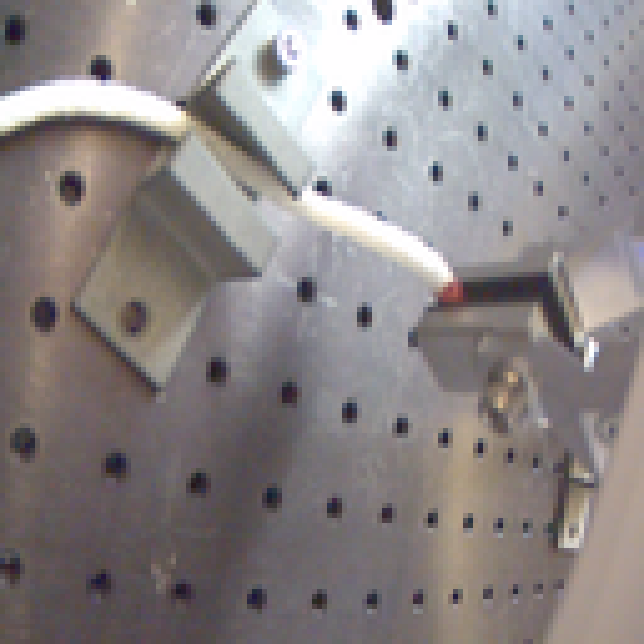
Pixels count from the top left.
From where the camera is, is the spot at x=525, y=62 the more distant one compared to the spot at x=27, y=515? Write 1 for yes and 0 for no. 1
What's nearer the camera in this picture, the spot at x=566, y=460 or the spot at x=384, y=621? spot at x=384, y=621
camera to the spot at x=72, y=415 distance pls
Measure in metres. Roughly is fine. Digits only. 0.12
